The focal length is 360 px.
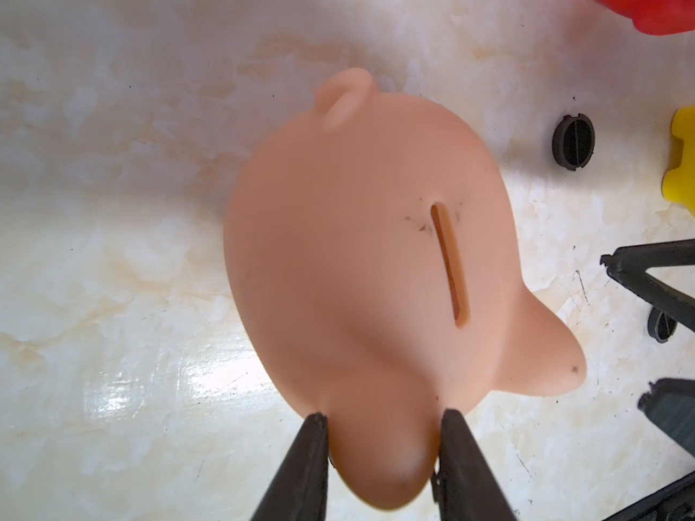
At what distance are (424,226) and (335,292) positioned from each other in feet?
0.087

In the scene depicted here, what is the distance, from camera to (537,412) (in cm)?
27.9

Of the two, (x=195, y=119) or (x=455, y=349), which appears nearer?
(x=455, y=349)

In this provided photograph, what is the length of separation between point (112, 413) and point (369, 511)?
0.158 m

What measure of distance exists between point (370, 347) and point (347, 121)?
5.5cm

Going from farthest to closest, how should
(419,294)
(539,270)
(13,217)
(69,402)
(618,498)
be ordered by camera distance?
(618,498)
(539,270)
(69,402)
(13,217)
(419,294)

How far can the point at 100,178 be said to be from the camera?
0.147 meters

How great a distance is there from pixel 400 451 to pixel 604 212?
264 mm

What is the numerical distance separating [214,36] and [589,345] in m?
0.327

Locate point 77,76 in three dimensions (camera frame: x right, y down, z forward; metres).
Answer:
(-0.098, -0.064, 0.137)

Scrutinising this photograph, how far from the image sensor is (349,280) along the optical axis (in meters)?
0.089

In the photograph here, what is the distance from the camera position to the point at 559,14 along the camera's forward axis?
20.6 centimetres

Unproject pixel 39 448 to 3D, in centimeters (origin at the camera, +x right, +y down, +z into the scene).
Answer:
(-12.3, 7.0, 16.3)

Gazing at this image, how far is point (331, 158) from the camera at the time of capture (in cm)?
9.1

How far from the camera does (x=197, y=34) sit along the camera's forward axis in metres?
0.146

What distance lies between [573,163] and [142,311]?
0.855 feet

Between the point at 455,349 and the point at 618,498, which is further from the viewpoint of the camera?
the point at 618,498

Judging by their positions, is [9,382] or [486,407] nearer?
[9,382]

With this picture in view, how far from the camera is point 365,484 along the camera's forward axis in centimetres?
8.6

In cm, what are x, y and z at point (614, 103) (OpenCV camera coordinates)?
(19.5, -10.7, 24.0)

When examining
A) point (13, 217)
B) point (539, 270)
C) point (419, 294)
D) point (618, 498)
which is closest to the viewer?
point (419, 294)

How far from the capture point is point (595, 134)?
230mm

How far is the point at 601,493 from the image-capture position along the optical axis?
0.339 m
